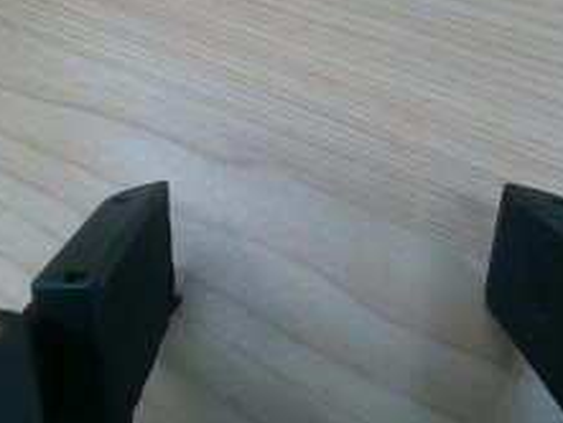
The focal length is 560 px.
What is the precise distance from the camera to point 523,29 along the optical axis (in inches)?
5.64

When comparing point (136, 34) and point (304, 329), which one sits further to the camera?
point (136, 34)

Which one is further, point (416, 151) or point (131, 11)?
point (131, 11)

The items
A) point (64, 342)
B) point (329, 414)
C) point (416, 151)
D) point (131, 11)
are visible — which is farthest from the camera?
point (131, 11)

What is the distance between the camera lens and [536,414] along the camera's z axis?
0.10 metres

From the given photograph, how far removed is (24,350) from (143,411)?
4.6 cm

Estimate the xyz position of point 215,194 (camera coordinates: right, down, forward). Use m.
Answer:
(-0.014, -0.004, 0.121)

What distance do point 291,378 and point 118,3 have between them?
4.28 inches

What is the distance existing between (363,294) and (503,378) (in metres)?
0.03

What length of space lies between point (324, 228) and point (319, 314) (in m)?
0.02

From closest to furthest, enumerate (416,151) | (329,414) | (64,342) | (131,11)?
1. (64,342)
2. (329,414)
3. (416,151)
4. (131,11)

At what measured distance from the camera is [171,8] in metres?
0.15

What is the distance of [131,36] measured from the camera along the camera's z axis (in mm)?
143

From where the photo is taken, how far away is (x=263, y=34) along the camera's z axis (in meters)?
0.14

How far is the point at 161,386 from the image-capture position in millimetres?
102

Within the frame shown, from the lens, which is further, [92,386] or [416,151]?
[416,151]

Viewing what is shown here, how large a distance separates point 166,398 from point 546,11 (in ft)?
0.44

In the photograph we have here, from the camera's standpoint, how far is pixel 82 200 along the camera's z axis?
121mm

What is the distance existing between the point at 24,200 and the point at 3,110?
0.03 metres

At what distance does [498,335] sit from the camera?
106mm

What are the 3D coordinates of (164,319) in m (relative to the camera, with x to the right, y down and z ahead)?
(-0.022, 0.020, 0.102)

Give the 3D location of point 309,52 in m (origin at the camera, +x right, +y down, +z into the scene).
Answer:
(0.007, -0.040, 0.140)

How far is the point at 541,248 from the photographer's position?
80 millimetres
